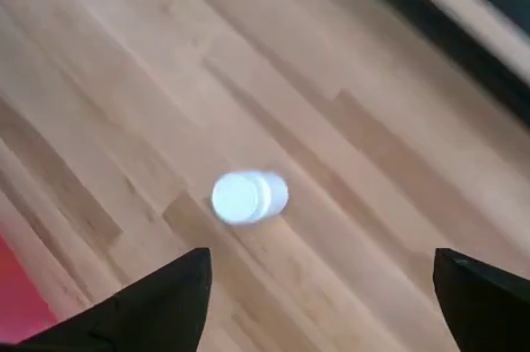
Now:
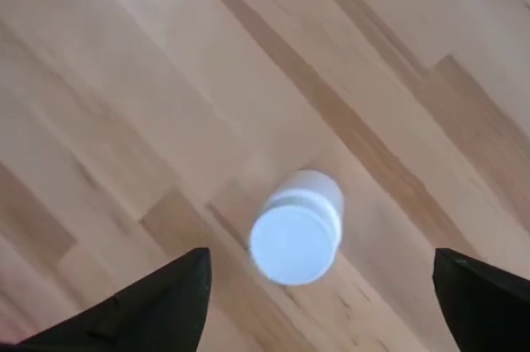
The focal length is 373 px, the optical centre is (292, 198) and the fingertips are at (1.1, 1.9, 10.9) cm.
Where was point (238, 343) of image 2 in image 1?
[226, 303]
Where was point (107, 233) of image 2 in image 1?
[141, 225]
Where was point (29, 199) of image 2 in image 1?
[95, 205]
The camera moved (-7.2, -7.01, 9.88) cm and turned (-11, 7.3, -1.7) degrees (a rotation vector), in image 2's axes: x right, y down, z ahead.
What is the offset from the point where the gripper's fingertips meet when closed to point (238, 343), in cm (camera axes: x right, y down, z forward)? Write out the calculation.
In image 1: (226, 303)
Lens distortion: small
With the camera's turn undone = (226, 303) rotated by (11, -7.3, 1.7) degrees = (177, 228)
Disparity in y = 228 - 343 = -115 px
Pixels from centre = 228 - 198 = 30 px
Depth = (focal length × move down - pixels from centre × move ahead) / disparity = (373 × (-7.01) - 30 × 9.88) / (-115) = (-2614.73 - 296.4) / (-115) = -2911.13 / (-115) = 25.3 cm
Right of the camera = (x - centre x) × depth / focal length = (238 - 292) × 25.3 / 373 = -3.7 cm
Down from the camera = (y - centre y) × depth / focal length = (343 - 198) × 25.3 / 373 = 9.8 cm
From the fingertips = (right, down, depth) - fingertips = (-3.7, 9.8, 25.3) - (1.1, 1.9, 10.9) = (-4.8, 7.9, 14.4) cm
Between the fingers? no
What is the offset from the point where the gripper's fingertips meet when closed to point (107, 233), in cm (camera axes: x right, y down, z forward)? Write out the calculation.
In image 1: (141, 225)
Lens distortion: small
With the camera's turn undone = (141, 225) rotated by (11, -7.3, 1.7) degrees = (81, 147)
Disparity in y = 147 - 233 = -86 px
Pixels from centre = 147 - 198 = -51 px
Depth = (focal length × move down - pixels from centre × move ahead) / disparity = (373 × (-7.01) - (-51) × 9.88) / (-86) = (-2614.73 - (-503.88)) / (-86) = -2110.85 / (-86) = 24.5 cm
Right of the camera ≈ -12.3 cm
Down from the camera ≈ 2.4 cm
From the fingertips = (right, down, depth) - fingertips = (-12.3, 2.4, 24.5) - (1.1, 1.9, 10.9) = (-13.4, 0.5, 13.6) cm
Between the fingers? no
